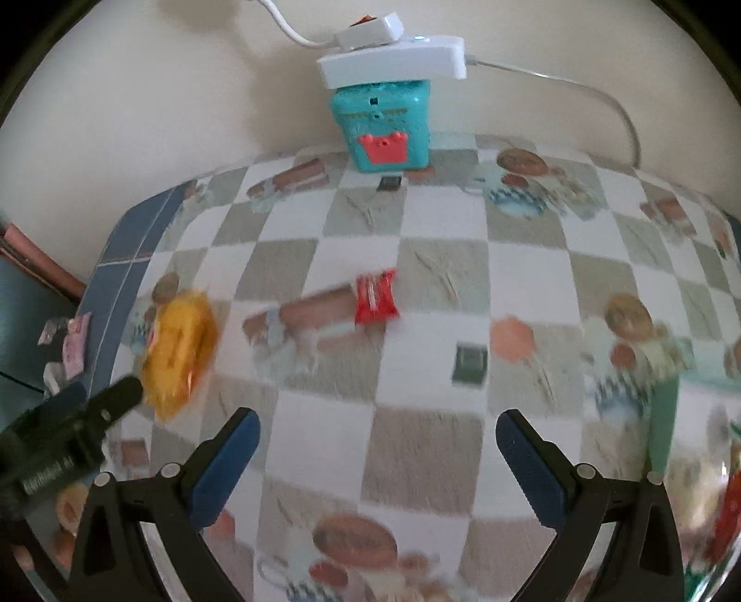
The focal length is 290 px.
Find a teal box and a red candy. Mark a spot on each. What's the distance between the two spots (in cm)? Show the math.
Teal box: pixel (382, 120), depth ≈ 18.0 cm
Red candy: pixel (376, 306), depth ≈ 17.3 cm
Difference across the image ≈ 14.9 cm
Depth difference = 18.0 − 17.3 = 0.7 cm
Distance = √(difference across the image² + depth difference²) = √(14.9² + 0.7²) = 14.9 cm
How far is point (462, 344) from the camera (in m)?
0.168
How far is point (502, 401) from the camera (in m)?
0.151
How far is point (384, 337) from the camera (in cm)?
18.0
